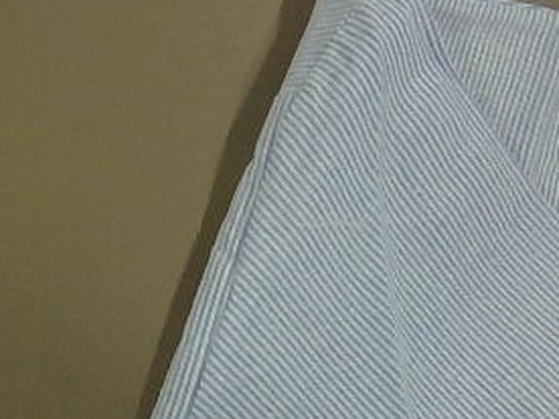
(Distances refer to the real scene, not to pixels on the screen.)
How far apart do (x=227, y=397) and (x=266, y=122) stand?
0.097 metres

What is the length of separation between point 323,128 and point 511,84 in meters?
0.087

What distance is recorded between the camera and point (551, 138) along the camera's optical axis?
0.385 metres

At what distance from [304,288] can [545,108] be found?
12.5 cm

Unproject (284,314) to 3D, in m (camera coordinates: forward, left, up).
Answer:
(0.319, -0.002, -0.035)

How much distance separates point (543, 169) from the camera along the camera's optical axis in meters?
0.379

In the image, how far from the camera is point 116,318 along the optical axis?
0.984 feet

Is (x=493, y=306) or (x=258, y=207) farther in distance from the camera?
(x=493, y=306)

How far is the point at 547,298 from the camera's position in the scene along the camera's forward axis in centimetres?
35.9

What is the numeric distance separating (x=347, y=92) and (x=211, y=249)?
0.078 metres

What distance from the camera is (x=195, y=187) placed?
1.055ft

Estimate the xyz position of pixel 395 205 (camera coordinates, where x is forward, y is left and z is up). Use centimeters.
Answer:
(34.5, -4.1, 0.1)

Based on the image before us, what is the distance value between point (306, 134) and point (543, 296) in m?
0.107

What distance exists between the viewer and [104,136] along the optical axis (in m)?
0.311

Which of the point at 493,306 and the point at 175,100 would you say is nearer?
the point at 175,100

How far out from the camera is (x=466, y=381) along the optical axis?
340 millimetres

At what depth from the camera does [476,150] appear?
0.363 metres

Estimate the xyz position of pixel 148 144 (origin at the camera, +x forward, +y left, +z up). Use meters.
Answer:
(0.317, 0.044, 0.022)

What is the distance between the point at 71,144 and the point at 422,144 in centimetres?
12.8

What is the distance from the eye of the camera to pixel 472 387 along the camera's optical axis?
340 mm
